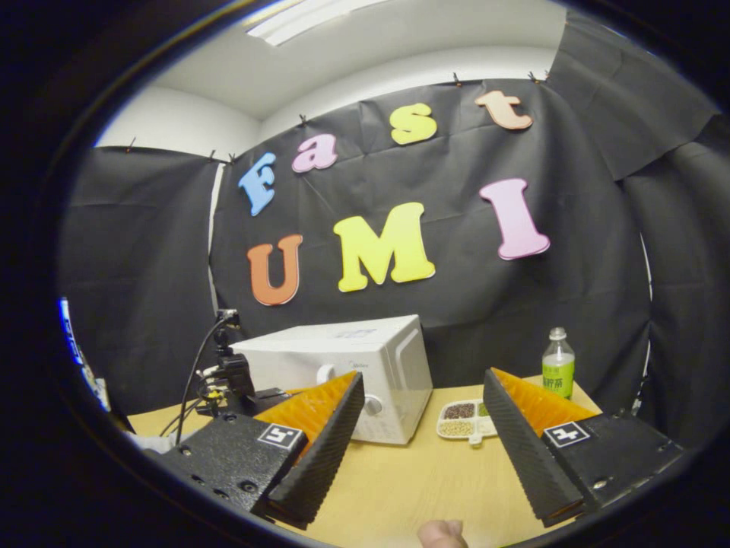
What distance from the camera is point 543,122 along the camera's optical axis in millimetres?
540

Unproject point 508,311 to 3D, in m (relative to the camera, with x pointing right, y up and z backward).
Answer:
(0.407, -0.125, -0.608)

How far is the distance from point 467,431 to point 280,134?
62.43 inches

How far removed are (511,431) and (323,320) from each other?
85.6 cm

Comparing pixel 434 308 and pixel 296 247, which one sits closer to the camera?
pixel 434 308

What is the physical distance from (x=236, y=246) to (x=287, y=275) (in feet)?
1.340

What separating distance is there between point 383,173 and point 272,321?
815mm

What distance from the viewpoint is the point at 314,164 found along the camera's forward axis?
96.8cm

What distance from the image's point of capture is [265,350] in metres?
0.452

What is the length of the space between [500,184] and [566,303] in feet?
1.531

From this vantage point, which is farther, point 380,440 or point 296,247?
point 296,247

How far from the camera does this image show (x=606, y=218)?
43.9 centimetres

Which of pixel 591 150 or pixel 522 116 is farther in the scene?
pixel 522 116

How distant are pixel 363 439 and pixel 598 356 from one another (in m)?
0.715

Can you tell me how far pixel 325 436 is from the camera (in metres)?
0.077

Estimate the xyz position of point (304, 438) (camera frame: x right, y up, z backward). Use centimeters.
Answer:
(-2.7, -6.9, -7.1)

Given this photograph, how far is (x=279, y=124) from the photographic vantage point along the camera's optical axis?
5.782 ft

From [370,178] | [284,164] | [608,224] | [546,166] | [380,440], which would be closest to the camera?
[380,440]

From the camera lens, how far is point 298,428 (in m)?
0.081

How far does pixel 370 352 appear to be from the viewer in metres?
0.350

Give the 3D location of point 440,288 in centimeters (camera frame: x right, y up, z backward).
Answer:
(22.8, -4.9, -71.6)

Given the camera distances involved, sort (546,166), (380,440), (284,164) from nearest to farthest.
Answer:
1. (380,440)
2. (546,166)
3. (284,164)

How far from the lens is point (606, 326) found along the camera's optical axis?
0.434 m
